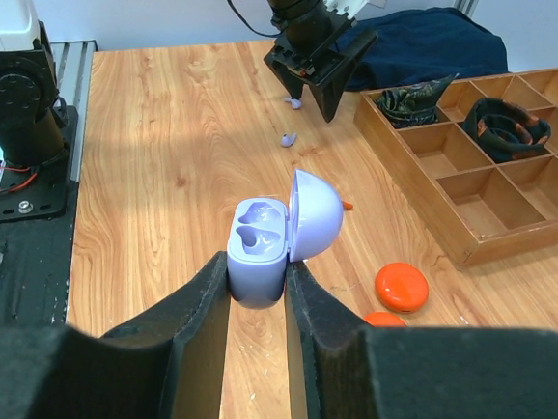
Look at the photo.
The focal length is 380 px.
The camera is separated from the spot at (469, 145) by 45 cm.
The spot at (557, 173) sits 44 cm from the camera.
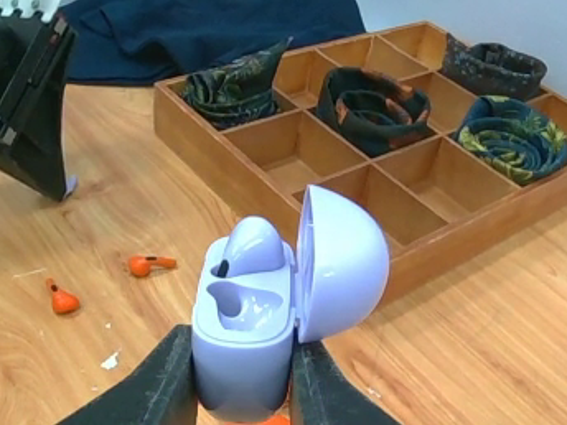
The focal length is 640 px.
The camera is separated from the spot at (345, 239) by 12 cm.
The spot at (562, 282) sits 49 cm from the camera.
